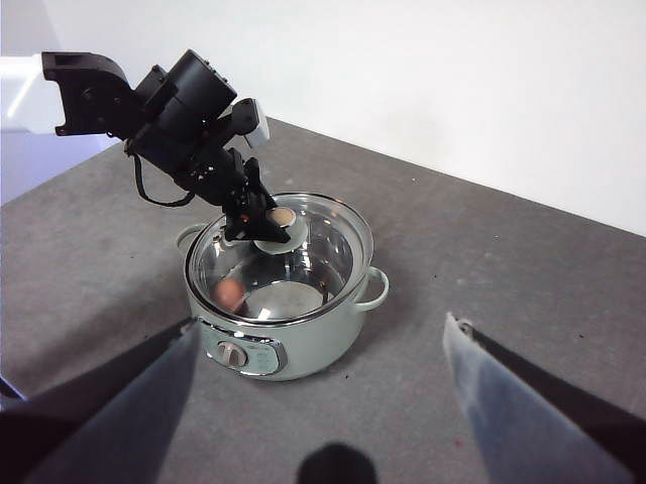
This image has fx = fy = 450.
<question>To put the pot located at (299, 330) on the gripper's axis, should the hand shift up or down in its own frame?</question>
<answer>Down.</answer>
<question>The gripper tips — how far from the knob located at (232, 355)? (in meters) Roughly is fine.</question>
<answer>~0.43 m.</answer>
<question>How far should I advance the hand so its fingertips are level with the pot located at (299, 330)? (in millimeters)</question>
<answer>~334 mm.</answer>
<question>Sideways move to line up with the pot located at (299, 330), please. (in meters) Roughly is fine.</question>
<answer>0.04 m left.</answer>
